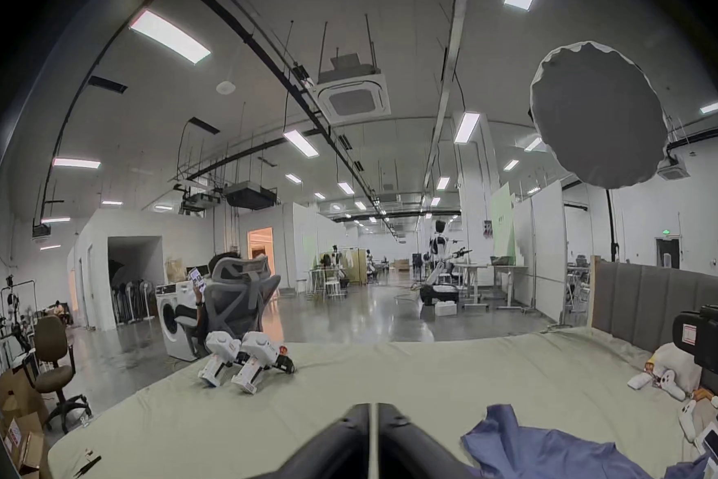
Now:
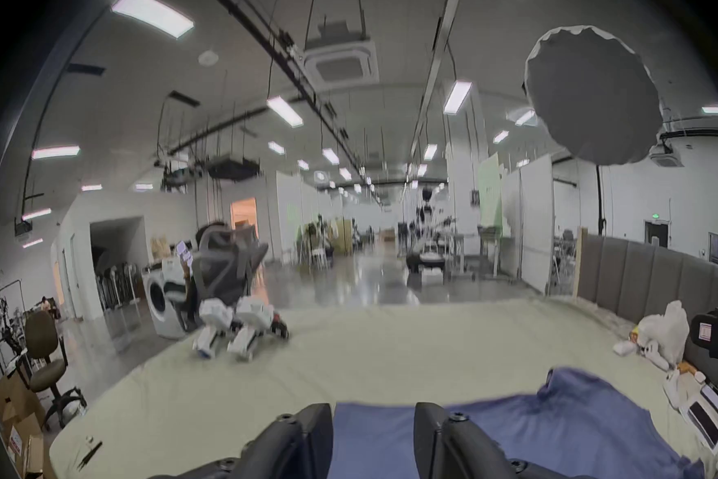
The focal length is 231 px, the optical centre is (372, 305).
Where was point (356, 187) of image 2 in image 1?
[371, 218]
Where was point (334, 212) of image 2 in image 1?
[349, 242]
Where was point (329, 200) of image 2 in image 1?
[345, 231]
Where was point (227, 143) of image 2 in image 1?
[246, 171]
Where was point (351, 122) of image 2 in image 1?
[365, 155]
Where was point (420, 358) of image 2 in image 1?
[426, 400]
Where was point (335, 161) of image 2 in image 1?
[351, 192]
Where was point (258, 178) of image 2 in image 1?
[275, 208]
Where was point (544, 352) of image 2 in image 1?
[554, 390]
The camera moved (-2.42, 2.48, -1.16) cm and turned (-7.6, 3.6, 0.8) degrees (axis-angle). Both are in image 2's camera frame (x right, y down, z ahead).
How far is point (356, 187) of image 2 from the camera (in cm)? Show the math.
Same point in image 1: (371, 218)
Lens distortion: too large to triangulate
Depth by eye ≈ 680.6 cm
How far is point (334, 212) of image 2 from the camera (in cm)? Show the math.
Same point in image 1: (349, 242)
Lens distortion: small
With the camera's turn undone = (349, 242) rotated by (7.6, -3.6, -0.8) degrees = (332, 207)
Parallax in y = 207 − 212 = -5 px, too small to triangulate
Depth by eye ≈ 697.2 cm
